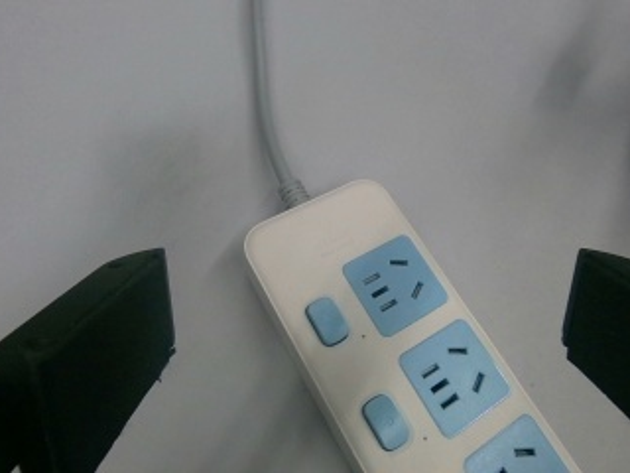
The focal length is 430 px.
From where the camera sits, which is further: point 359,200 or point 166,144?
point 166,144

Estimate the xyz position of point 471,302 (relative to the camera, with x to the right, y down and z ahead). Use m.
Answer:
(0.076, 0.032, 0.204)

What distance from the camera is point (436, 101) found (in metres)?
0.256

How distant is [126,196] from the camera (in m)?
0.210

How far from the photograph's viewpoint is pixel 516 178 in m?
0.238

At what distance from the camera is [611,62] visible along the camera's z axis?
0.946 feet

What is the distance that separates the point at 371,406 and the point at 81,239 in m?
0.149

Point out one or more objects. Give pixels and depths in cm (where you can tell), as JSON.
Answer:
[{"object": "cord", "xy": [262, 97]}, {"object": "strip", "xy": [404, 334], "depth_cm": 16.5}]

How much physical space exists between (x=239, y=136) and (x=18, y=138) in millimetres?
110

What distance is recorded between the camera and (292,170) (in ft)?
0.742

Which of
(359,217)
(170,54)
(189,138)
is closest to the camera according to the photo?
(359,217)

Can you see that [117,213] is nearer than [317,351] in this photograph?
No

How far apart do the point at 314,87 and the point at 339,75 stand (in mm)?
19

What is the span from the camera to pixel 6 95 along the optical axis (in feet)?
0.747

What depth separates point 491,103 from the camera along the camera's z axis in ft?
0.855

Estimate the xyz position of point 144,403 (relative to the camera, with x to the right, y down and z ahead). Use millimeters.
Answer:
(-68, 67, 173)

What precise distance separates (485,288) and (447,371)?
6.3cm

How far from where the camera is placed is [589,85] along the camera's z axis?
0.906ft
